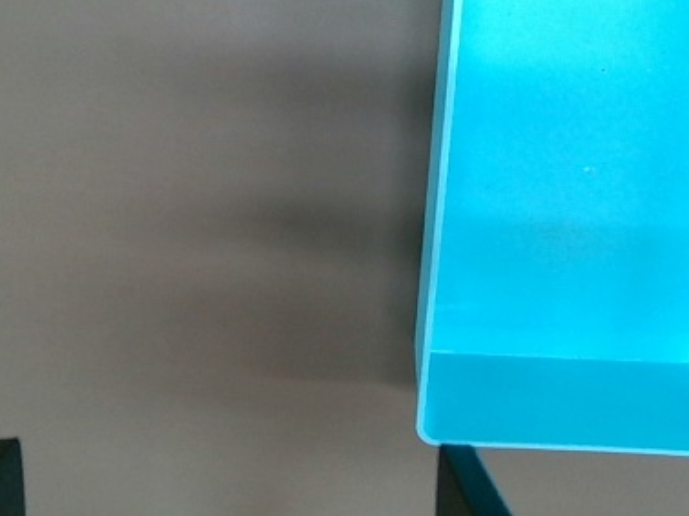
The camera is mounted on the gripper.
Shift the hand to face the blue box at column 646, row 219: how much over and up or down? I need it in m. Format: JSON Count left and down as positive. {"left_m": -0.273, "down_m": -0.010}
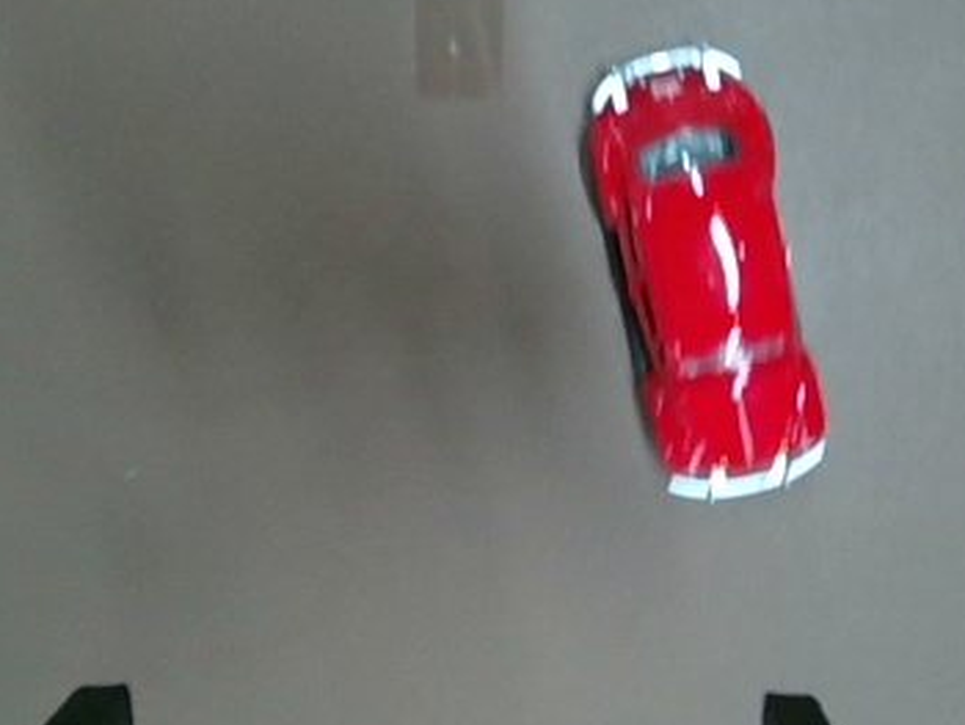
Shift the hand to face the glossy red toy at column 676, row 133: how much over and up or down? I need it in m. Format: JSON Count left and down as positive. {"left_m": -0.048, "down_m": -0.096}
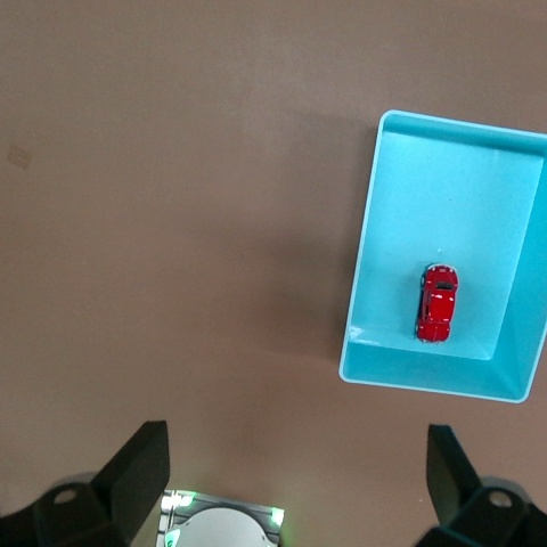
Shift the hand to face the glossy red toy: how much over and up or down? I need it in m. Format: JSON Count left and down as positive. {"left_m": -0.158, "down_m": -0.007}
